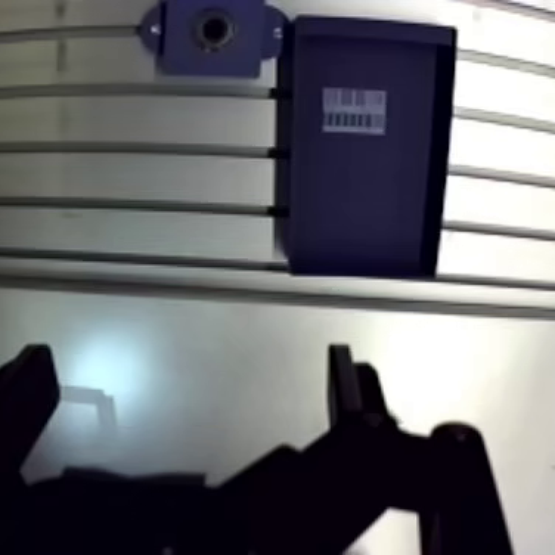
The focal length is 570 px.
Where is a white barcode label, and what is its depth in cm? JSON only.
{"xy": [352, 105], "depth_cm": 43.5}
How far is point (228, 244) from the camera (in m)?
0.488
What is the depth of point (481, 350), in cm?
52.3
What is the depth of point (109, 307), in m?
0.496
